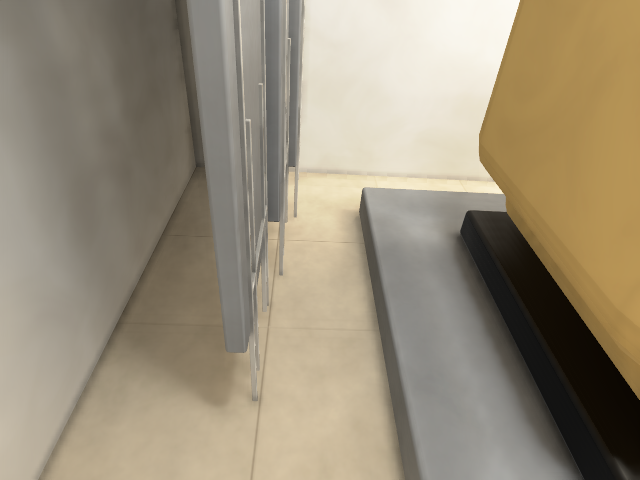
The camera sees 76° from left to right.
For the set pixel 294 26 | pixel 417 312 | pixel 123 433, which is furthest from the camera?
pixel 294 26

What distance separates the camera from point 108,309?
5.106 ft

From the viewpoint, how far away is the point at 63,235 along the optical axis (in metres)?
1.24

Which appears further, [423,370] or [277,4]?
[423,370]

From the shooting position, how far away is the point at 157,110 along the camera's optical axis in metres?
1.99

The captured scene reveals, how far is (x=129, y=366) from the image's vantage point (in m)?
1.48

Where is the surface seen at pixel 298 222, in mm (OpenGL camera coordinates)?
(-120, 98, -2293)

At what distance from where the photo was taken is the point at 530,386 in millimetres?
1307

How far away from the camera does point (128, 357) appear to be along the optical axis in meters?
1.51

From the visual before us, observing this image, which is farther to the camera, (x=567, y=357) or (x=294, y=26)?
(x=294, y=26)

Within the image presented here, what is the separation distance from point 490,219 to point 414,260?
398mm

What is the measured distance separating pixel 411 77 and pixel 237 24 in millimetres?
1932

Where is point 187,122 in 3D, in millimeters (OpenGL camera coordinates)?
(-808, 717, -2507)

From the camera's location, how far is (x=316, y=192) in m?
2.58

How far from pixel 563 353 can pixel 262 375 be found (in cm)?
98.6

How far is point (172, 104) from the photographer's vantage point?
2208 millimetres

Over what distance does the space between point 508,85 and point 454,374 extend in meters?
0.94

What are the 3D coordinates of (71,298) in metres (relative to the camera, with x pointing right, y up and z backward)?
(-0.785, -0.185, -1.298)

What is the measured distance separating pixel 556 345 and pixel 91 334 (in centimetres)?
153.6

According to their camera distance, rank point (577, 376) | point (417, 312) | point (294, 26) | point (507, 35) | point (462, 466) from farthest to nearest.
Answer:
point (507, 35)
point (294, 26)
point (417, 312)
point (577, 376)
point (462, 466)

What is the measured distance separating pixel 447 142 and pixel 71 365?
7.740 ft

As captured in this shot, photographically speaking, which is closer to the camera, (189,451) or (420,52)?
(189,451)

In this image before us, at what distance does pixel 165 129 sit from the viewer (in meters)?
2.11
